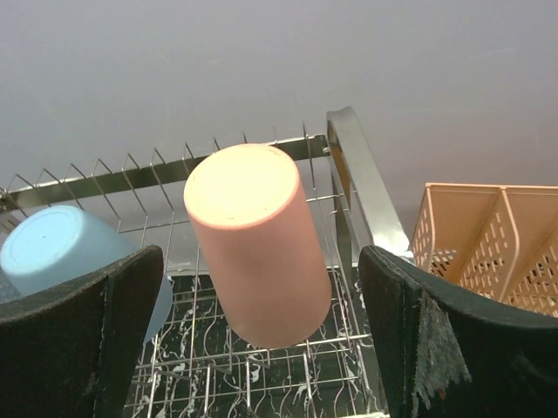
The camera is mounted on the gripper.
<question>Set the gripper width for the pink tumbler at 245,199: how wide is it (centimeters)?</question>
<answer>About 6.4 cm</answer>
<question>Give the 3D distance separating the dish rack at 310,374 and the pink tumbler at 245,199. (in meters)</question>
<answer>About 0.466 m</answer>
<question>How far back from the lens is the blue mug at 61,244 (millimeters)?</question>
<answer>About 200 mm</answer>
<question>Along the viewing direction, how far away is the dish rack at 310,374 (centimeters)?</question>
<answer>About 54.5 cm</answer>
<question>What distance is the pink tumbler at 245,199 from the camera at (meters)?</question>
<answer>About 0.169 m</answer>
